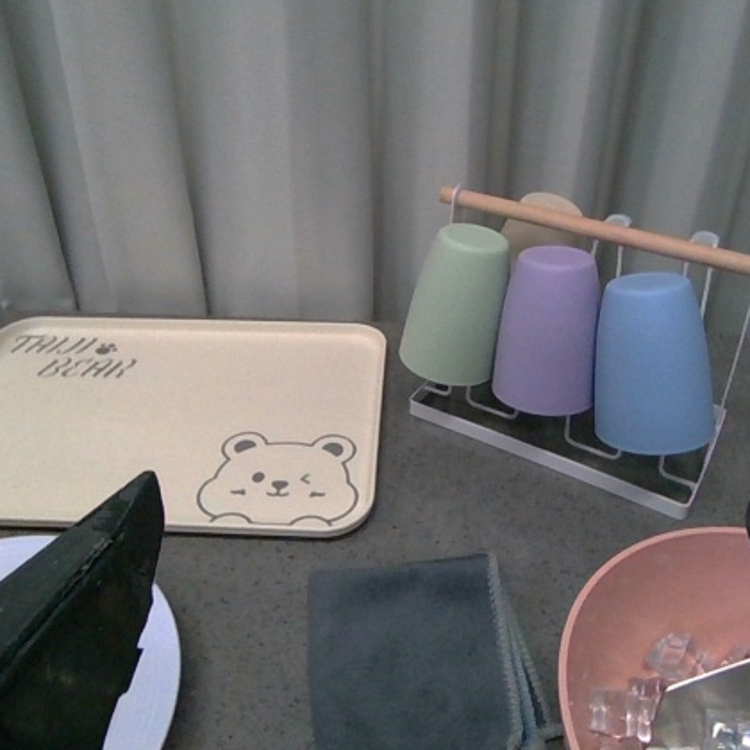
How far ahead of the fingertips is the pink bowl at 693,581, measured along the gripper's pointing direction? In mm, please. Return JSON. Answer: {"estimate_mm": 177}
Find the gripper-frame vertical offset from the pointing axis to the pink bowl at 693,581. In mm, please. Return JSON. Count down as positive. Answer: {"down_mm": 226}
Is the pink bowl at 693,581 right of the gripper or left of it? Return JSON. Answer: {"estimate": "right"}
